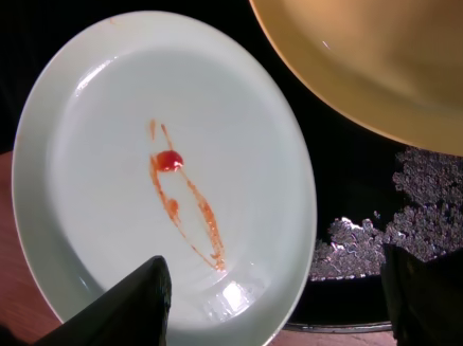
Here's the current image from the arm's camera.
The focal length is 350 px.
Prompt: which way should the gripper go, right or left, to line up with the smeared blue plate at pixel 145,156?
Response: left

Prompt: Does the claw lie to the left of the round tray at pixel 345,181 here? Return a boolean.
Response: true

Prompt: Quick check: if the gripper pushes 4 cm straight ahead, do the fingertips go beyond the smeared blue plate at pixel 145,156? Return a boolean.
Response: false

